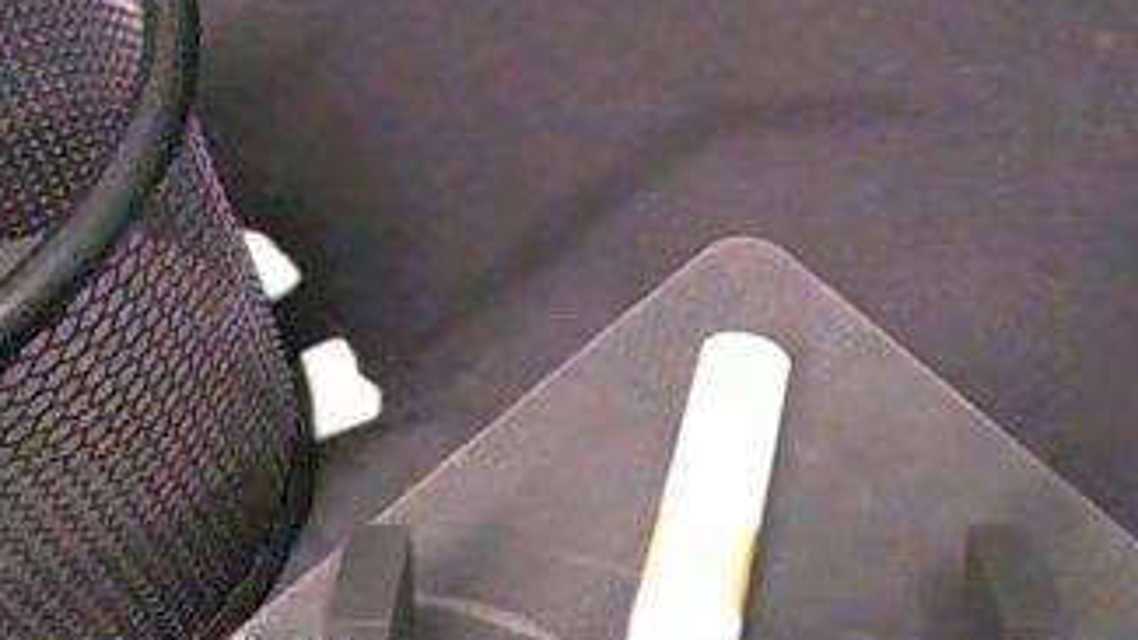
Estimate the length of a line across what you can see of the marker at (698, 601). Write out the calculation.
Real size ≈ 1.5 cm
Opposite edges: (640, 589), (746, 612)
Apparent size = sqrt((746 - 640)^2 + (612 - 589)^2) = 108 px
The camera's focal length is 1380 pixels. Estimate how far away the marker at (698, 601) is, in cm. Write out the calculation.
Depth = focal length * real size / apparent size = 1380 * 1.5 / 108 = 19.2 cm
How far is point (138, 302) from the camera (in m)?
0.14
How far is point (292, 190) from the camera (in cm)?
24.7
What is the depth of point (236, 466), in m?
0.18
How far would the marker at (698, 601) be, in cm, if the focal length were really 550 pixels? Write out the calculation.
Depth = focal length * real size / apparent size = 550 * 1.5 / 108 = 7.6 cm
